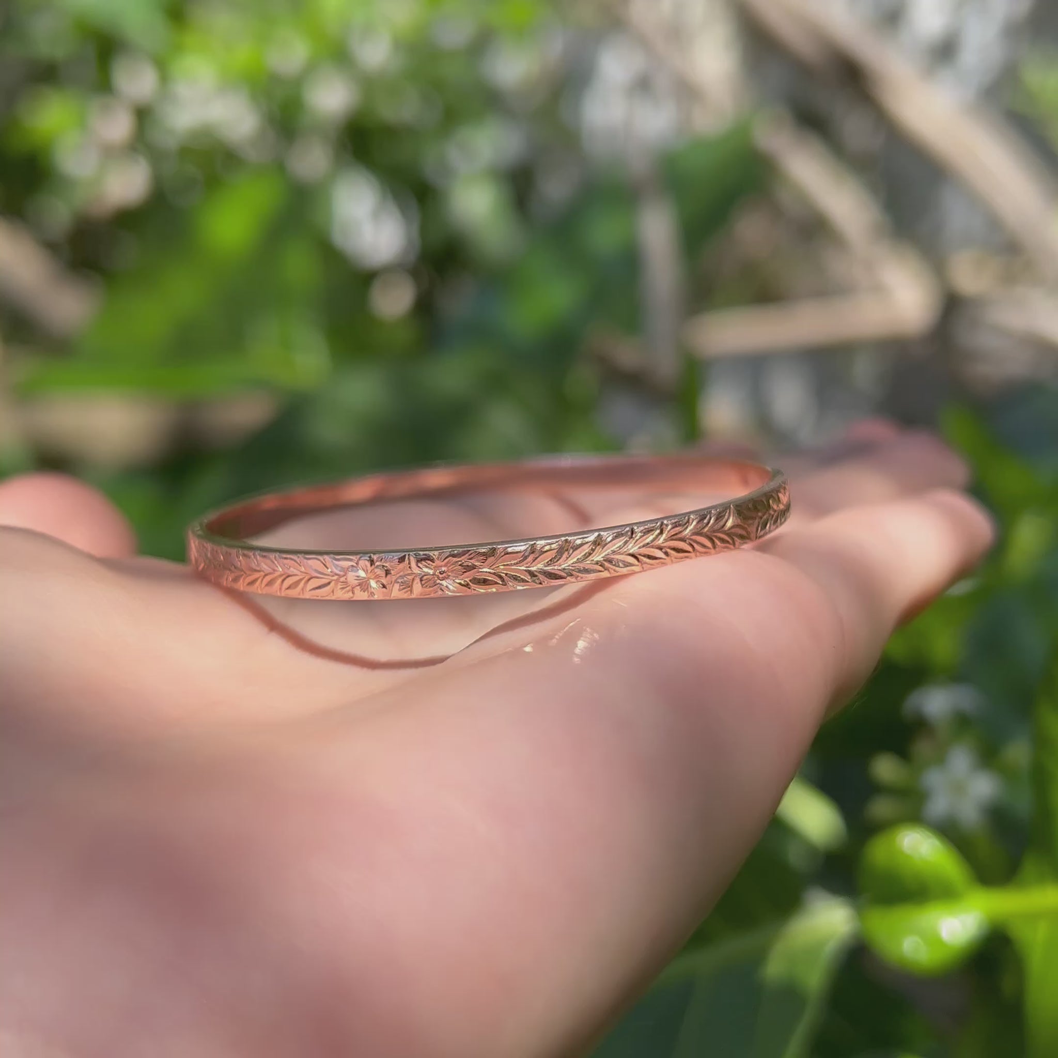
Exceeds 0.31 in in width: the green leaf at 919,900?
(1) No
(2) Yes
2
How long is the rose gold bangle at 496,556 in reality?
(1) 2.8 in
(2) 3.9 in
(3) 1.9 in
1
